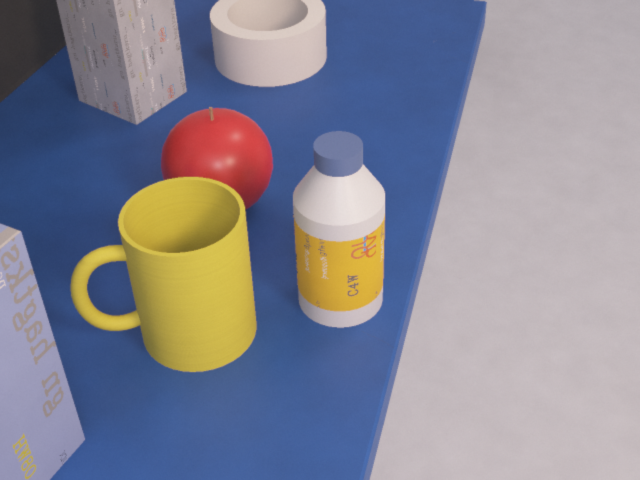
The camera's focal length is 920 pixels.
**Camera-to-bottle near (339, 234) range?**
approximately 57 centimetres

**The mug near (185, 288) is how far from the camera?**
approximately 54 centimetres

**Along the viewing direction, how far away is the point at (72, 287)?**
approximately 56 centimetres

